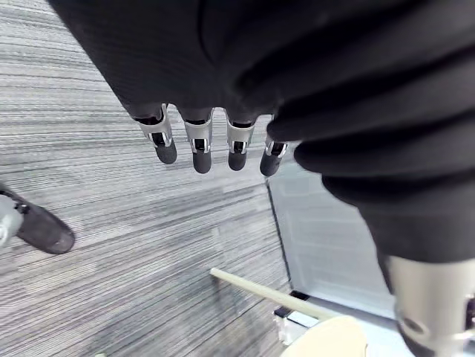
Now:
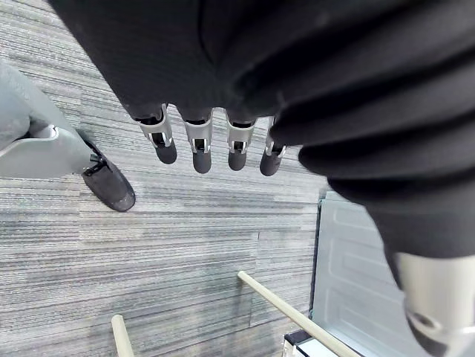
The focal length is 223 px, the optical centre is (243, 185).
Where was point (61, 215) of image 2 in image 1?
[0, 276]
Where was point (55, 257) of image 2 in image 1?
[8, 321]
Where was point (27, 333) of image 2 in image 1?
out of view
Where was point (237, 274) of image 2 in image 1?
[209, 272]
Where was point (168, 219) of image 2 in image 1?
[120, 244]
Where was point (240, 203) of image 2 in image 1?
[191, 205]
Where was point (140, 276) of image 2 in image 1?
[109, 309]
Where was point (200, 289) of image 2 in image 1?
[177, 299]
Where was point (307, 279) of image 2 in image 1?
[277, 254]
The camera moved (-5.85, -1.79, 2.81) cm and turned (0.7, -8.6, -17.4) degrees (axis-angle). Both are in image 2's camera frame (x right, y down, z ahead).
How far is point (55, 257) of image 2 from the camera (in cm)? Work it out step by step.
Same point in image 1: (8, 321)
Lens distortion: too large to triangulate
Estimated depth ≈ 45.6 cm
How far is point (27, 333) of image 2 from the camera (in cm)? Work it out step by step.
Same point in image 1: out of view, so can't triangulate
Estimated depth ≈ 44.4 cm
